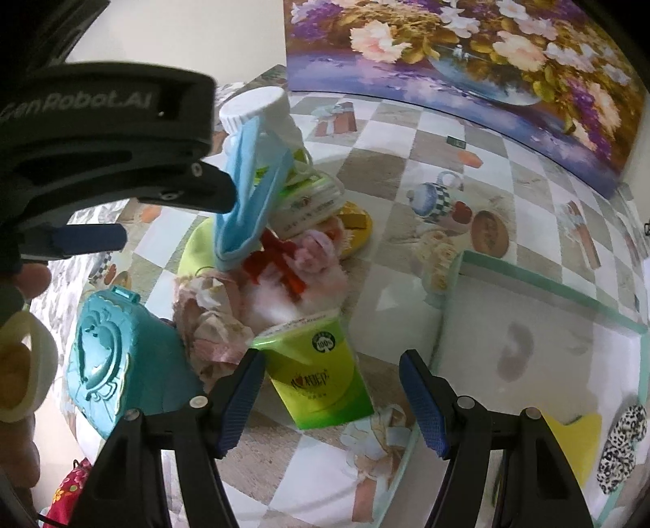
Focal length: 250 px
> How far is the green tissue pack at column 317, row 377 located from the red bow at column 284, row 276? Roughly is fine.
~6 centimetres
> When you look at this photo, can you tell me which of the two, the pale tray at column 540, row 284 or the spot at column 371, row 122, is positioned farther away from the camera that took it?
The spot at column 371, row 122 is farther.
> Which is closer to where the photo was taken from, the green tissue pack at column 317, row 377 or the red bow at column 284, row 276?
It's the green tissue pack.
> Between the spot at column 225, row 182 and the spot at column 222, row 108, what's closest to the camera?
The spot at column 225, row 182 is closest.
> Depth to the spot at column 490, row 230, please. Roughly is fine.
Roughly 19 centimetres from the viewpoint.
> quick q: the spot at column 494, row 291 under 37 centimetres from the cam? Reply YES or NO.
YES
